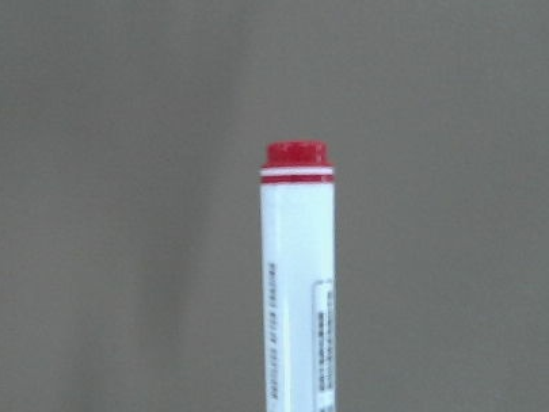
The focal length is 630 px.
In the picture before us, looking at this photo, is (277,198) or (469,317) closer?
(277,198)

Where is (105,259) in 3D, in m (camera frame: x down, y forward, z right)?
(0.021, 0.248, -0.068)

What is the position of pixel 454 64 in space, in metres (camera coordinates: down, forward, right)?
(-0.055, 0.253, 0.070)

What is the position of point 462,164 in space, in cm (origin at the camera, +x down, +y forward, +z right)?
(-1.6, 25.4, 7.5)

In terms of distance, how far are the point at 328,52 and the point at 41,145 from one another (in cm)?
11.8

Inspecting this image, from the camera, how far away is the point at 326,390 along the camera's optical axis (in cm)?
11.7

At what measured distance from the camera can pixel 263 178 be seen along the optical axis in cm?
11.7

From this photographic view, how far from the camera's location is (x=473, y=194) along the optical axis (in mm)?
254

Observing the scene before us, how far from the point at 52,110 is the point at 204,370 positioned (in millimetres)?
119

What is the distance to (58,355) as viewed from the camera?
248 millimetres

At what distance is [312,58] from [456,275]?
10.4 centimetres

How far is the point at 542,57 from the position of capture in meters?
0.254

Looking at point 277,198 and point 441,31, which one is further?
point 441,31

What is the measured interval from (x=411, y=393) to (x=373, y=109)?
11.6 cm

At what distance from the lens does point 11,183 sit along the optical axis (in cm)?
24.6

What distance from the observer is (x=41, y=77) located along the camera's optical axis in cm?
24.5

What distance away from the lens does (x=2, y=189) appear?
246mm

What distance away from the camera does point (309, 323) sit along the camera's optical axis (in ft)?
0.378

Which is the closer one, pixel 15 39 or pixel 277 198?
pixel 277 198

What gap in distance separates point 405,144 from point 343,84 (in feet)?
0.112

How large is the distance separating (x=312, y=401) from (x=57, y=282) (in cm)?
16.2
